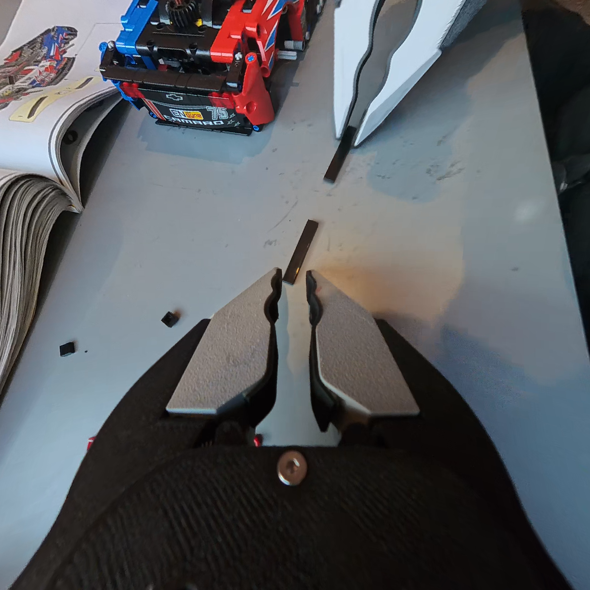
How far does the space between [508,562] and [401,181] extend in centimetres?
18.8

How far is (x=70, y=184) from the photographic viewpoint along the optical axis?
19.2 centimetres

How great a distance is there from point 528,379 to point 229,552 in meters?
0.170

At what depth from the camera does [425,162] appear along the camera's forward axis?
0.176 metres

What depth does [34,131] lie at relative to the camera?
18.2 centimetres

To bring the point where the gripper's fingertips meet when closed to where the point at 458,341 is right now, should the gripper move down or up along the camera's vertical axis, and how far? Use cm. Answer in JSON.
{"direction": "down", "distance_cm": 4.2}

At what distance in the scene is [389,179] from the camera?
0.177 m

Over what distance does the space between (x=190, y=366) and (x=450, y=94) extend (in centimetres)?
25.5

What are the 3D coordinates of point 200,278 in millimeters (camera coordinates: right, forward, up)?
(-68, 177, 12)

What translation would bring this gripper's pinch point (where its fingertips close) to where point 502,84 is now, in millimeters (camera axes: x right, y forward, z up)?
(154, 31, 141)

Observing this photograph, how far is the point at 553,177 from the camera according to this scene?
16.6 centimetres

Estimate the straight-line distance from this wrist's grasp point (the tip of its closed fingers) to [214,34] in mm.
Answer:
163

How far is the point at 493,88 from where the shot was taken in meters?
0.184

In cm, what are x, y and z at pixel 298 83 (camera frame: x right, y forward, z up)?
(0.3, 20.8, 17.8)

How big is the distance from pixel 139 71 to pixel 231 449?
23.2cm

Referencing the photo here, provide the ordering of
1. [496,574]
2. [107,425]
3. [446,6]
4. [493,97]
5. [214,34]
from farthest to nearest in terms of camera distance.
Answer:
[493,97], [214,34], [446,6], [107,425], [496,574]

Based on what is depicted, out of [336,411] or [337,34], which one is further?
[337,34]

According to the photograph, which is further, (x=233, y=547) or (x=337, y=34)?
(x=337, y=34)

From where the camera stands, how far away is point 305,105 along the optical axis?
202 mm

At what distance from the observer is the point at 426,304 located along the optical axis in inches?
6.04

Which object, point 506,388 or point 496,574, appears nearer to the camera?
point 496,574

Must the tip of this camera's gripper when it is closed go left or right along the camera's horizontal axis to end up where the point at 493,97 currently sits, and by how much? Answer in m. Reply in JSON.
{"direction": "right", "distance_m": 0.146}

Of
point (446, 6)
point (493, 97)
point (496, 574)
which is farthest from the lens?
point (493, 97)

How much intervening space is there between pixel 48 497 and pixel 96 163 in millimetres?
248

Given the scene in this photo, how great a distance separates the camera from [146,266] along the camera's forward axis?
0.184 m

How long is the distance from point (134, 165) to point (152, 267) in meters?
0.097

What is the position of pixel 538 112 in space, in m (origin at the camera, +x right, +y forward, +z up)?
(0.171, 0.174, 0.128)
